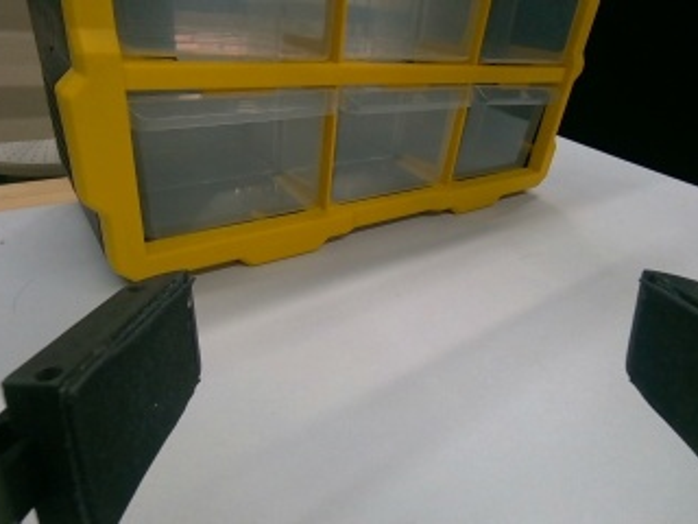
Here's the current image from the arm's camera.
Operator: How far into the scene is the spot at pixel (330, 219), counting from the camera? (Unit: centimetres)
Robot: Around 31.8 centimetres.
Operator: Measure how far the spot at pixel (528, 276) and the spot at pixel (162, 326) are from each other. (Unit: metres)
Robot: About 0.287 metres, straight-line.
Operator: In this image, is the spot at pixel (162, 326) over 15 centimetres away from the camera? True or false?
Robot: False.
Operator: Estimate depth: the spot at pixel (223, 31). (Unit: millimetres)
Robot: Maybe 231 millimetres.
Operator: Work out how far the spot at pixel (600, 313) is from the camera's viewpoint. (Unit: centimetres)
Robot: Roughly 29.3 centimetres.
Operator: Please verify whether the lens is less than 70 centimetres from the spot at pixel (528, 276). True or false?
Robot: True.
